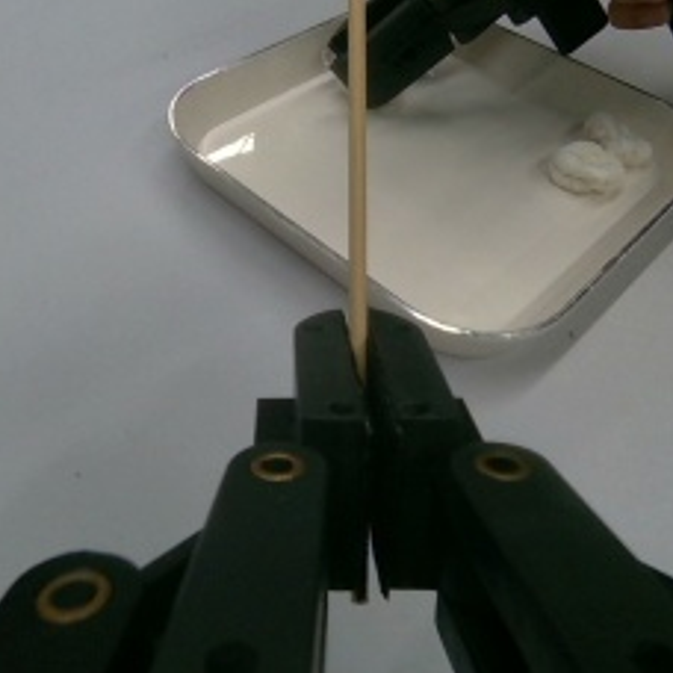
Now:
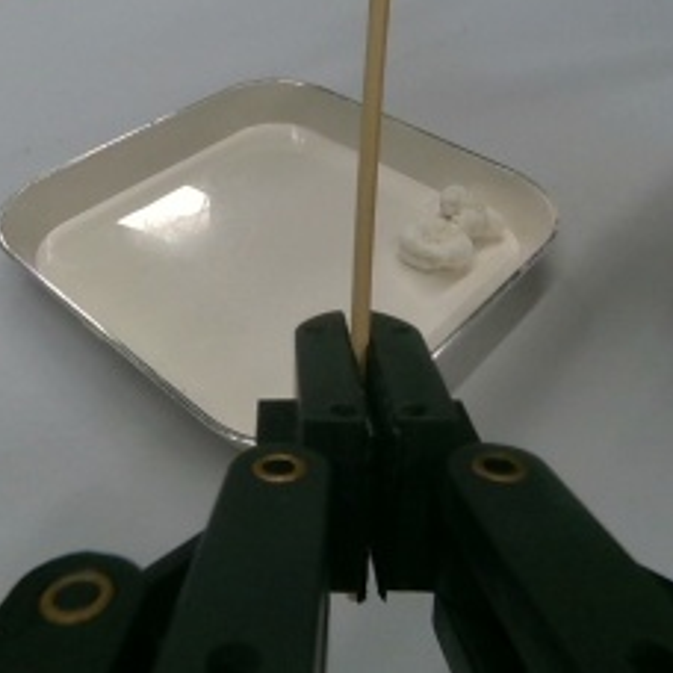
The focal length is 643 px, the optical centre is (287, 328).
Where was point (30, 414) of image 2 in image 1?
[217, 298]
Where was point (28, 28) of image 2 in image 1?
out of view
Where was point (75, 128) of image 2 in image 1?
[212, 34]
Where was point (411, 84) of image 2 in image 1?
hidden
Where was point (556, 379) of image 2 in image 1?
out of view
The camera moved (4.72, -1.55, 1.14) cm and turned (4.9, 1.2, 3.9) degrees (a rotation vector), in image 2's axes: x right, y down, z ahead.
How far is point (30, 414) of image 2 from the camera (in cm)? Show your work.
Same point in image 1: (217, 298)
Lens distortion: small
With the camera's turn undone = (217, 298) rotated by (-4.9, -1.2, -3.9) degrees = (203, 358)
Shift in x = 203 − 30 = 173 px
Pixels from centre = 203 − 287 = -84 px
Depth = (focal length × move right − pixels from centre × move ahead) / shift = (643 × 4.72 − (-84) × 1.14) / 173 = (3034.96 − (-95.76)) / 173 = 3130.72 / 173 = 18.1 cm
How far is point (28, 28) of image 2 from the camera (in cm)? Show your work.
Same point in image 1: out of view, so can't triangulate
Depth ≈ 36.3 cm
